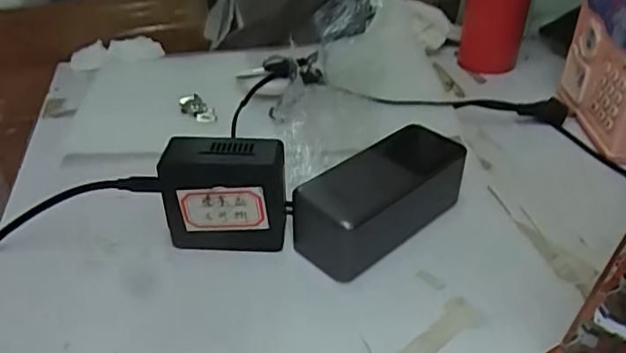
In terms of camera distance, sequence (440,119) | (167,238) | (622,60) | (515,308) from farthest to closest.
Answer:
(440,119)
(622,60)
(167,238)
(515,308)

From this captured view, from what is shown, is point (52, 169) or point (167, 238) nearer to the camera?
point (167, 238)

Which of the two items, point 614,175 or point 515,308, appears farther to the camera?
point 614,175

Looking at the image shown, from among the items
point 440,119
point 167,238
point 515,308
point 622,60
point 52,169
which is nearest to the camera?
point 515,308

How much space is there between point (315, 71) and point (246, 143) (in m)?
0.217

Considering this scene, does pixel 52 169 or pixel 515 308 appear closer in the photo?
pixel 515 308

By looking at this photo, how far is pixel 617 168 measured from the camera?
486mm

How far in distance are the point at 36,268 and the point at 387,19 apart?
476 mm

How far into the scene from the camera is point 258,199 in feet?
1.171

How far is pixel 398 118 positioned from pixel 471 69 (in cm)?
18.9

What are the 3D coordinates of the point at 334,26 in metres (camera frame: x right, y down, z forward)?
(0.026, -0.178, 0.658)

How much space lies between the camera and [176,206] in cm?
36.4

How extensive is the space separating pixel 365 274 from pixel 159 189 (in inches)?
5.77

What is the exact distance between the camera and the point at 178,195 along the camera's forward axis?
1.165ft

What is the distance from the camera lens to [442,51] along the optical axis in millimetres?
690

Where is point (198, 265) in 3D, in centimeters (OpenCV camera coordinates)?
(-7.8, 6.1, 38.1)

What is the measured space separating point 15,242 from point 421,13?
1.669 ft

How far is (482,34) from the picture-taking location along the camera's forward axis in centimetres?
62.1

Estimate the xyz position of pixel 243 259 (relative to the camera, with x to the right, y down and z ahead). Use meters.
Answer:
(-0.047, 0.057, 0.381)

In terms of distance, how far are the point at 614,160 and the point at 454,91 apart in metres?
0.177

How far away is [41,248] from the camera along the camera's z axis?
0.385 meters

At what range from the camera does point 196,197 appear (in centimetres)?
35.8

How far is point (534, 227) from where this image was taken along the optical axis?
1.355 feet
